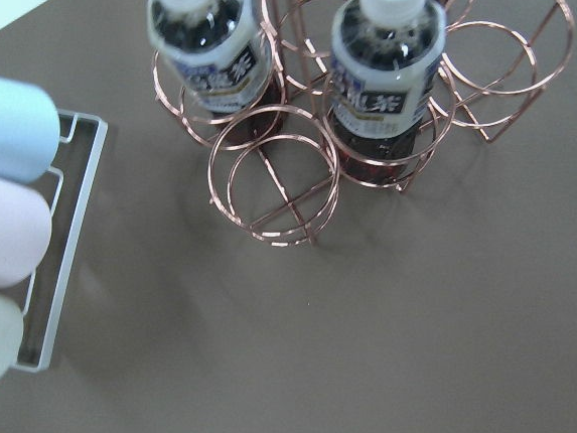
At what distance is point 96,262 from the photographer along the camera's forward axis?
433mm

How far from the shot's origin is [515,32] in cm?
42.0

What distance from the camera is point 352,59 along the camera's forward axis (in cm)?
24.2

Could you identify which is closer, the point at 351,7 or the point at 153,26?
the point at 351,7

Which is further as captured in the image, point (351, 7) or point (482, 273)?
point (482, 273)

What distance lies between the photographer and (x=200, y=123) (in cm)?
44.1

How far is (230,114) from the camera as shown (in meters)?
0.342

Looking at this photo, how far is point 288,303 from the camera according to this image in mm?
407

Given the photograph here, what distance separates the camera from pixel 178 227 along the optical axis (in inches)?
16.92

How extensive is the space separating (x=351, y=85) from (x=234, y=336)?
24.7 centimetres

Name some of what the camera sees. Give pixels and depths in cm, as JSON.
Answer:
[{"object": "tea", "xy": [388, 70], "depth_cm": 23.8}, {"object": "basket", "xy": [276, 181], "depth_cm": 42.3}]

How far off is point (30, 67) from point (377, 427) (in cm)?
47.1

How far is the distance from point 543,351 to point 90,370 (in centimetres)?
38.7

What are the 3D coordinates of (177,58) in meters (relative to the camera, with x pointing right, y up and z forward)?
(-0.063, 0.090, 0.268)

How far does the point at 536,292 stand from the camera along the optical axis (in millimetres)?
384

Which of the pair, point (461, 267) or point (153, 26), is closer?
point (153, 26)

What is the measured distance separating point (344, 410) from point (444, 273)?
142mm

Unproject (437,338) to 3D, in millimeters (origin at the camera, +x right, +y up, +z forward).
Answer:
(124, -102, 388)
